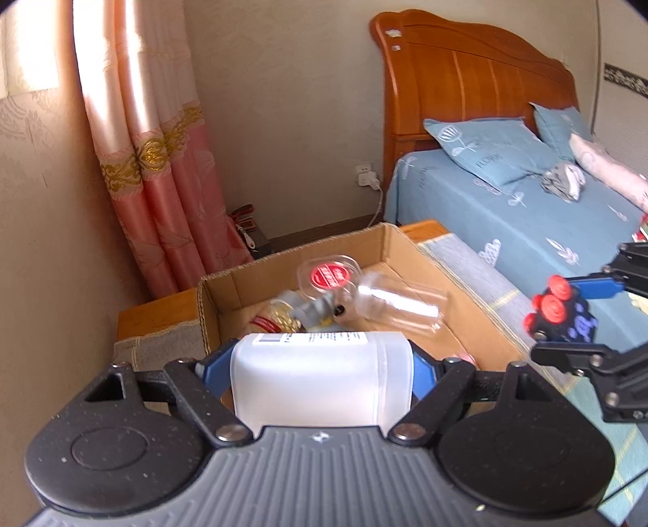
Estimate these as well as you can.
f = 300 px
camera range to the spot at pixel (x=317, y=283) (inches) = 13.2
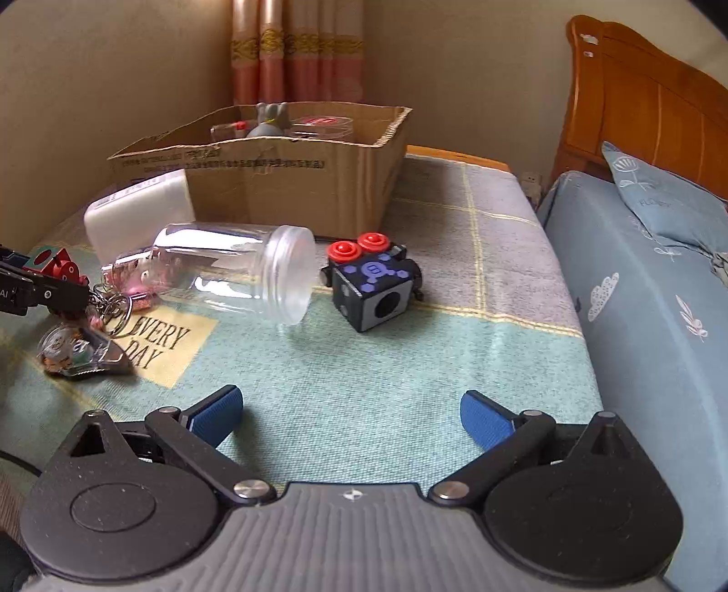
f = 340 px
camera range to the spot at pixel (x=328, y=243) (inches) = 9.8
